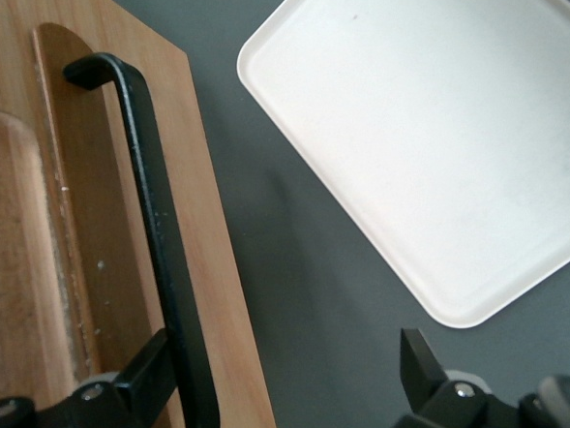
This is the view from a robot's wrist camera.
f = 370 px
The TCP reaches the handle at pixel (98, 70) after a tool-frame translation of 0.08 meters left, 0.11 meters up and 0.02 meters forward.
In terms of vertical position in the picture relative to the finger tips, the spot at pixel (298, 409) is further down.
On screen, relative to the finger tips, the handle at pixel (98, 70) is higher.
